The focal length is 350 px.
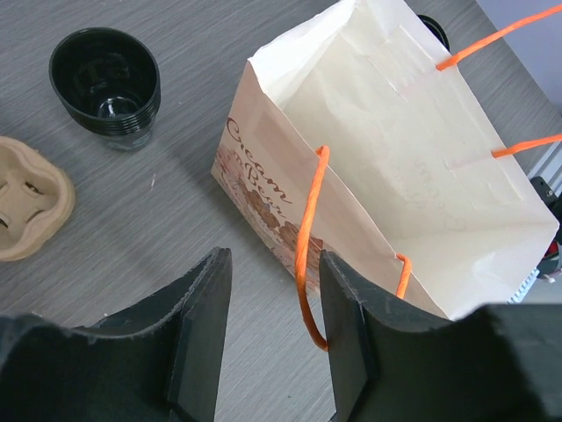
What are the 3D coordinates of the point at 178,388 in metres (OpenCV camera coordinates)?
(-0.021, 0.035, 0.069)

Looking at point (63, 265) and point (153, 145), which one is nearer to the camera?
point (63, 265)

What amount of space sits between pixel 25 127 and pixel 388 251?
0.421 meters

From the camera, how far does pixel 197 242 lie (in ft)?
1.401

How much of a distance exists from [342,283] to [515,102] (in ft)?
2.340

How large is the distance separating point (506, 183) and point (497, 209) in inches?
1.02

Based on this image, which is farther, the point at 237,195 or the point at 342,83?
the point at 237,195

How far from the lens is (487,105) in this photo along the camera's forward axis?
0.611 metres

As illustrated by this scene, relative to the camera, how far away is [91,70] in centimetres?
34.4

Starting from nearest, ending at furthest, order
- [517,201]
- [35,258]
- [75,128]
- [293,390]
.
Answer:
[517,201] < [35,258] < [75,128] < [293,390]

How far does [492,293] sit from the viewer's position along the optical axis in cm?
22.9

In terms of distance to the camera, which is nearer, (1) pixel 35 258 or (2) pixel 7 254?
(2) pixel 7 254

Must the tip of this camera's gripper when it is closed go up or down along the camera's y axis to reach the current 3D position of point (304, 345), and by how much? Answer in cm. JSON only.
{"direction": "down", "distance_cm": 15.4}

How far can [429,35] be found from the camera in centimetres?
23.1

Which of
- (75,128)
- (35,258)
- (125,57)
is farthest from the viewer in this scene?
(75,128)

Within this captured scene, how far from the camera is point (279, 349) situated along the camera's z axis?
17.16 inches

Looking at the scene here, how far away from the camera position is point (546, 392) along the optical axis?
2.9cm

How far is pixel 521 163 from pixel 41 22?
0.762m

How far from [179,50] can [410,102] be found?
1.081 ft

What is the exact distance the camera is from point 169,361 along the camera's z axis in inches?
2.51

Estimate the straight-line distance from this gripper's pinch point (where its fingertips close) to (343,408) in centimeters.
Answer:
7.0

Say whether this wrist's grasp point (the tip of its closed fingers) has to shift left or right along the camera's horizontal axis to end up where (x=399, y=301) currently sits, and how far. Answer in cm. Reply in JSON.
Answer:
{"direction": "right", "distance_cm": 3.3}

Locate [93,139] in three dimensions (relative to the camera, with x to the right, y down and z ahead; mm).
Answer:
(-226, -88, 411)

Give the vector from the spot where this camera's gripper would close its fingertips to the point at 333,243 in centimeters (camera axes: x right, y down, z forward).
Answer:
(4.1, 0.4, 10.3)

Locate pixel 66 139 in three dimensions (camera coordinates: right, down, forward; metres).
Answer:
(-0.253, -0.086, 0.401)

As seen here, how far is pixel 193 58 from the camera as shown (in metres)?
0.463

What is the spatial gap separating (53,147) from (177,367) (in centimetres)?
42.3
